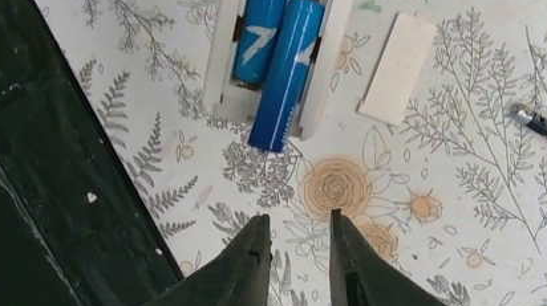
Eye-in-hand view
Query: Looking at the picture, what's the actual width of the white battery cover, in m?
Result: Roughly 0.025 m.
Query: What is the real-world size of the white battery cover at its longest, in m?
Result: Roughly 0.061 m.
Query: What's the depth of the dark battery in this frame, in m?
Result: Roughly 0.298 m.
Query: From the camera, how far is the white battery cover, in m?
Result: Roughly 0.298 m.
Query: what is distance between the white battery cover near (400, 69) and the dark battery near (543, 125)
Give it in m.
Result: Roughly 0.088 m.
